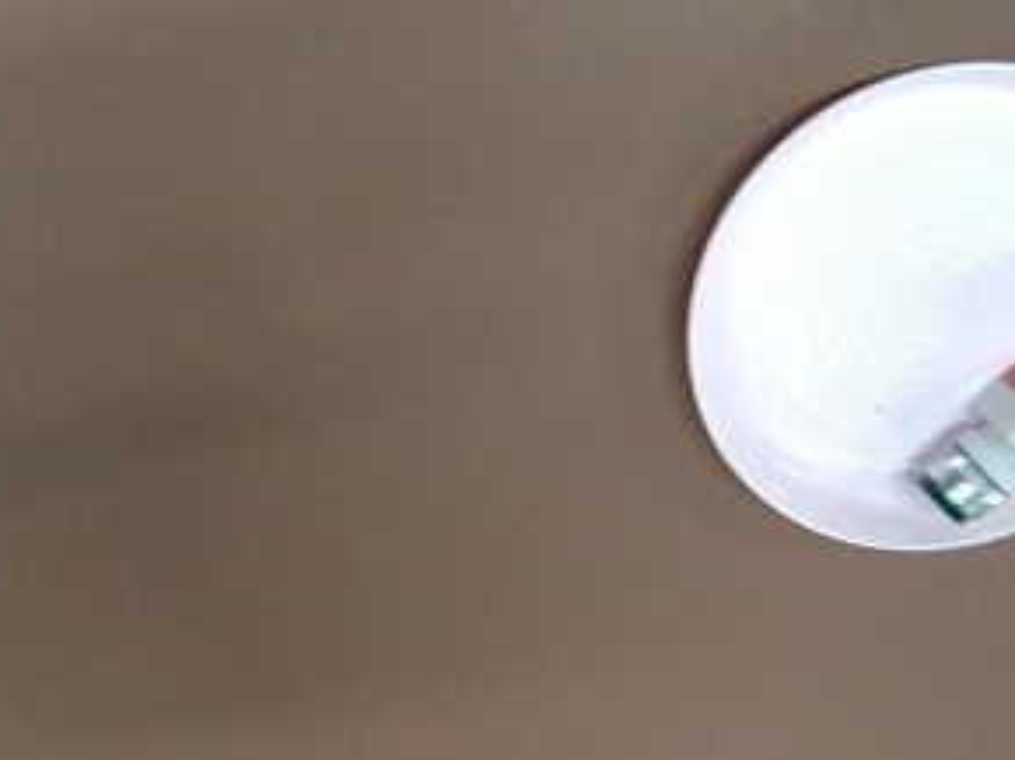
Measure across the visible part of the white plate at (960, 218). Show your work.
True size ~ 18.0 cm
Opposite edges: (950, 68), (950, 548)
Size in the image = 548 - 68 = 480 px
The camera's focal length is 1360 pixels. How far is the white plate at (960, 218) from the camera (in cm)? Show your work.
Distance = focal length * true size / size in the image = 1360 * 18.0 / 480 = 51.0 cm
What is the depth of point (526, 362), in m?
0.522
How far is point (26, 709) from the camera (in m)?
0.594
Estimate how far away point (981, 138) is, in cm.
47.6
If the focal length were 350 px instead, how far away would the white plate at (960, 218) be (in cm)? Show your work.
Distance = focal length * true size / size in the image = 350 * 18.0 / 480 = 13.1 cm
